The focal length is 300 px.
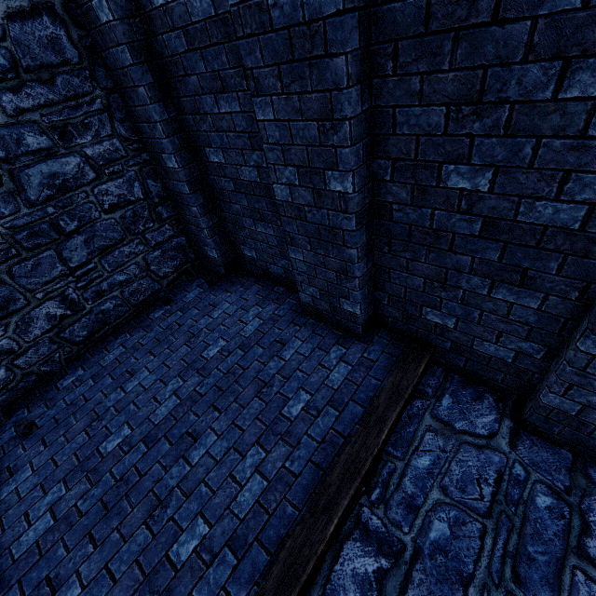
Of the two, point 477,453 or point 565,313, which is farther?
point 477,453

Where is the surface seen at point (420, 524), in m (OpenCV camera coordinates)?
(1.08, 1.99, 2.62)

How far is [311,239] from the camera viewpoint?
3227mm

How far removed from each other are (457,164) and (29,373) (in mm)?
5571

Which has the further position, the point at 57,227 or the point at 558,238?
the point at 57,227

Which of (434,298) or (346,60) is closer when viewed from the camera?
(346,60)

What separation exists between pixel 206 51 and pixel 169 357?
11.9 ft

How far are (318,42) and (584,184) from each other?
189 cm

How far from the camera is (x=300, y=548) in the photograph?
236 cm

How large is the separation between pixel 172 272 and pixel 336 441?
3926mm

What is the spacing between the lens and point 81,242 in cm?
405

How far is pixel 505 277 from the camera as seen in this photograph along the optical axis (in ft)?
8.07

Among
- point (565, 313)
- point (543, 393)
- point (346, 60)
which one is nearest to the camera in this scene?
point (346, 60)

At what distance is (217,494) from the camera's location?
2.80 meters

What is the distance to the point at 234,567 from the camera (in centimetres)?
239

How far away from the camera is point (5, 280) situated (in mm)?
3576

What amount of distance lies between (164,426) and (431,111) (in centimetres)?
394

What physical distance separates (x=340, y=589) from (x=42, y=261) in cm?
477

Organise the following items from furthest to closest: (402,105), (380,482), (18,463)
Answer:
1. (18,463)
2. (380,482)
3. (402,105)

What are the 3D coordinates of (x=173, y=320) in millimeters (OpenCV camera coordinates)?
(-1983, 364, 4754)

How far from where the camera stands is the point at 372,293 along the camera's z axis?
11.7 feet

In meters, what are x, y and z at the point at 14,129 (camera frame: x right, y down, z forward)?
(-3.08, -1.83, 3.24)

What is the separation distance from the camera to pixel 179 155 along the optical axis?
13.1ft
